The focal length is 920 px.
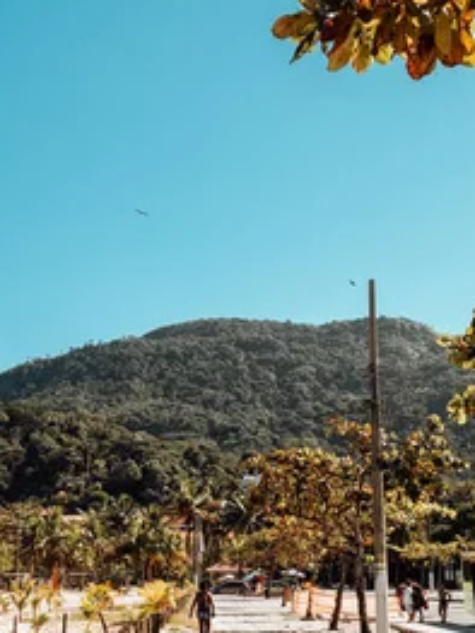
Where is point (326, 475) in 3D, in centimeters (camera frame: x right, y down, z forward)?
(286, 518, 2971)

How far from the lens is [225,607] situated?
61301 millimetres

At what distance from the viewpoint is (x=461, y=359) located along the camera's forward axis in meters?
11.8

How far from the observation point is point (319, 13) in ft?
12.4

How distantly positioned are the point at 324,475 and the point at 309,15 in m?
26.8

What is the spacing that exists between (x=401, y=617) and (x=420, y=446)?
16.5 metres

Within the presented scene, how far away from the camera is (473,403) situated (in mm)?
11801

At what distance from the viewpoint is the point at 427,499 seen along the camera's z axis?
96.6 feet

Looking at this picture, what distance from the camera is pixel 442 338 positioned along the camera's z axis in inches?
487

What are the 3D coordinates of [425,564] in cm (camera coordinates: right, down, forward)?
(1439, 1913, 7036)

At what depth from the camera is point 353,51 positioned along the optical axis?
12.5 feet

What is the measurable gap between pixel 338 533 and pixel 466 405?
61.6 feet

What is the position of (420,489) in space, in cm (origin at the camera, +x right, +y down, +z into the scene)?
(548, 526, 2780)

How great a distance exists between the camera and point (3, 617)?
4377 centimetres

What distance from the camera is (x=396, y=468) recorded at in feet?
90.2
